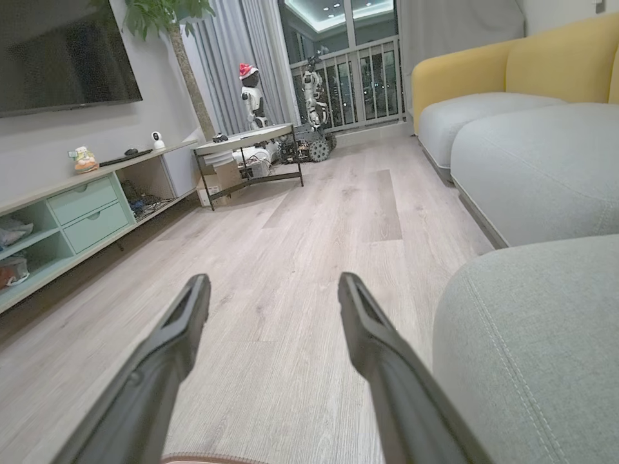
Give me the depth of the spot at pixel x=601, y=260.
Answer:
0.423 m
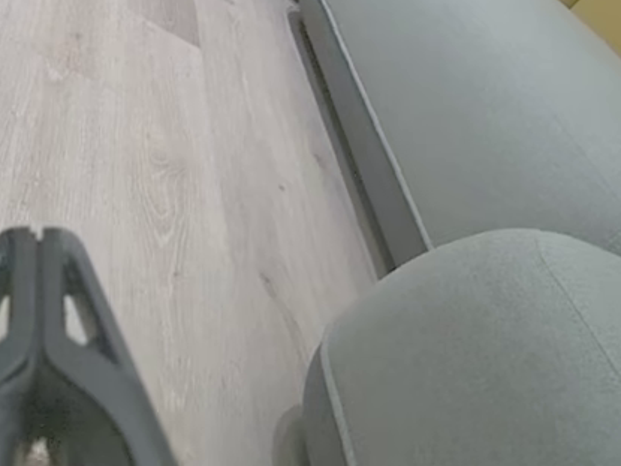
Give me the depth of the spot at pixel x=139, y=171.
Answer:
0.965 m
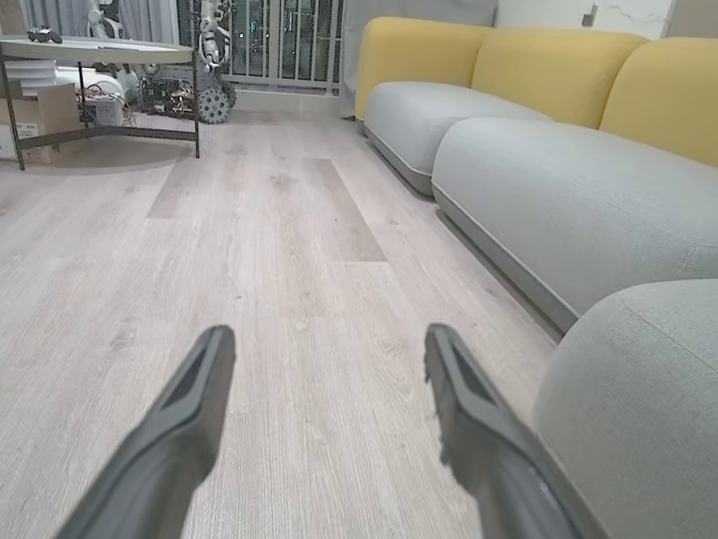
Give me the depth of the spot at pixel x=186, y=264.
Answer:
1.252 m
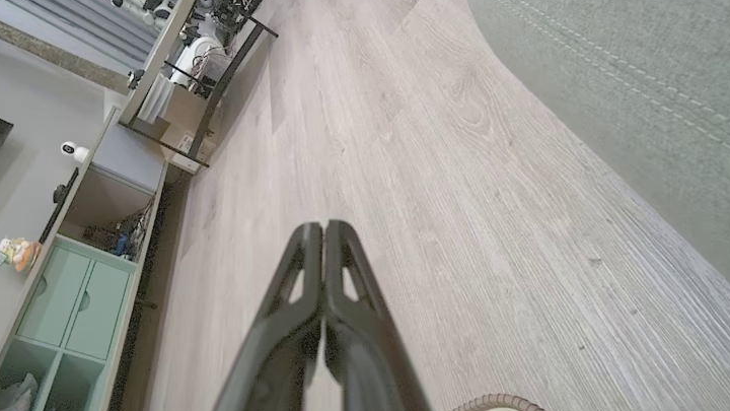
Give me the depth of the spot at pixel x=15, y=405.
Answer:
1.439 m
